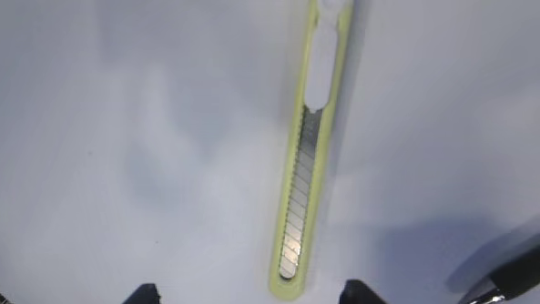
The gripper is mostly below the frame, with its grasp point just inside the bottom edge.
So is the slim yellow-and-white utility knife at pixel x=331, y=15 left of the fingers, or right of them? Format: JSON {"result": "right"}
